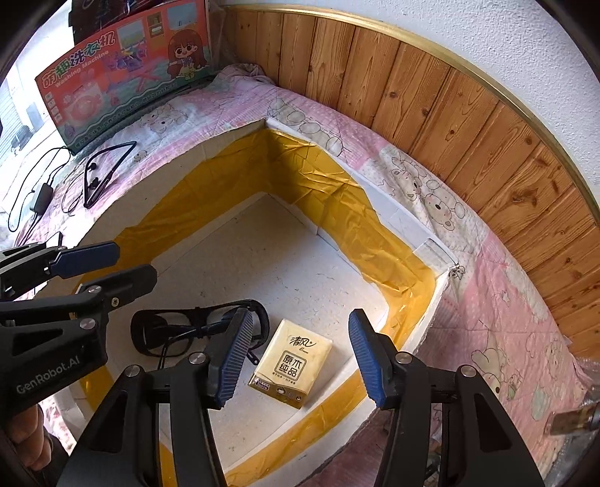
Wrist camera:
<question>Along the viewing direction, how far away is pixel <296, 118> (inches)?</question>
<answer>Pixel <296, 118> sits about 15.4 inches away.</answer>
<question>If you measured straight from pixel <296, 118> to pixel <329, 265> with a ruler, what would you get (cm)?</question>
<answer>Estimated: 30.6 centimetres.</answer>
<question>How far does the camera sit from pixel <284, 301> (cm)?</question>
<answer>Roughly 24.2 centimetres.</answer>
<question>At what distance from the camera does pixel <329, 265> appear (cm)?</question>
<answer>About 26.5 centimetres from the camera.</answer>
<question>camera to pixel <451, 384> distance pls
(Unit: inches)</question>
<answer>2.3 inches, roughly.</answer>
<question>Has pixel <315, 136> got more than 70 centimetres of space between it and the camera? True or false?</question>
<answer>false</answer>
